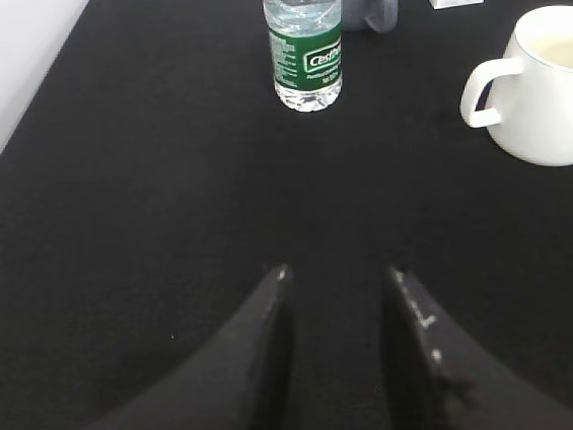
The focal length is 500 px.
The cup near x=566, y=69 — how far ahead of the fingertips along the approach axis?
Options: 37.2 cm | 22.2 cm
22.2 cm
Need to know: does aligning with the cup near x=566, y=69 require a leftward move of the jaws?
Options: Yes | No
No
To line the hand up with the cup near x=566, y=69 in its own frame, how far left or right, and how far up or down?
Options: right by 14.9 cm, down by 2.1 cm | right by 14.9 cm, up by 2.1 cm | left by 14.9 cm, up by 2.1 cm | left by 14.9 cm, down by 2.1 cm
right by 14.9 cm, up by 2.1 cm
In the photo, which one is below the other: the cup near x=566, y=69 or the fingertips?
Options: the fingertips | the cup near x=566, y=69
the fingertips
